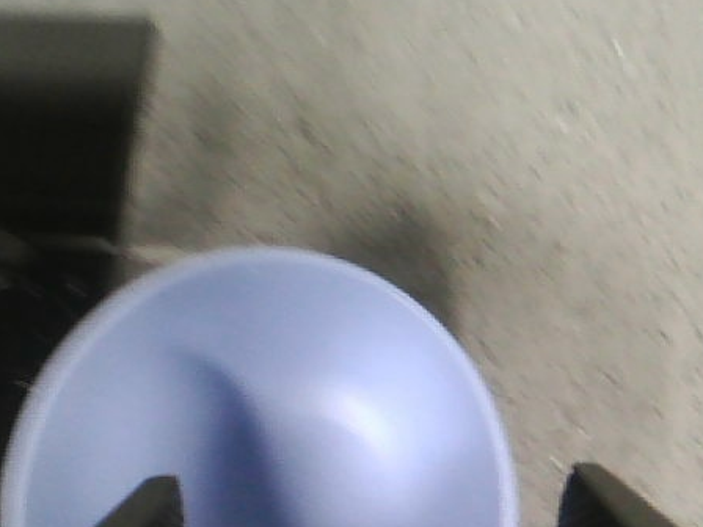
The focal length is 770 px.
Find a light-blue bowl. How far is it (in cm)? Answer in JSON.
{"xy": [325, 424], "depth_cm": 28.4}
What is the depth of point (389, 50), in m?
0.34
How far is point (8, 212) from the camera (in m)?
0.34
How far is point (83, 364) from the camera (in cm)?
24.0
